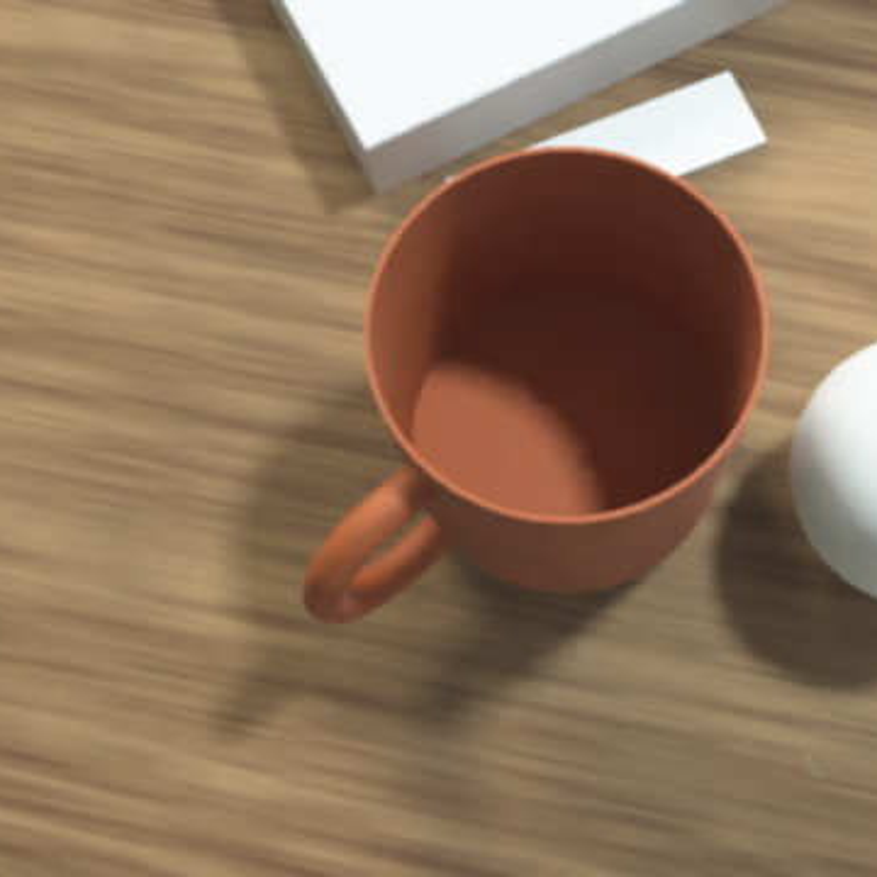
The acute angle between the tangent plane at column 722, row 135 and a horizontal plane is 0°.
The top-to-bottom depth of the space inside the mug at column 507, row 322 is 7.7 centimeters.
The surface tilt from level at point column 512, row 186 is 90°.
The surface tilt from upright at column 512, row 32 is 90°.
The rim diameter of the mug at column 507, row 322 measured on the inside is 8.4 centimeters.
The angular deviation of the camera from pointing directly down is 18°.
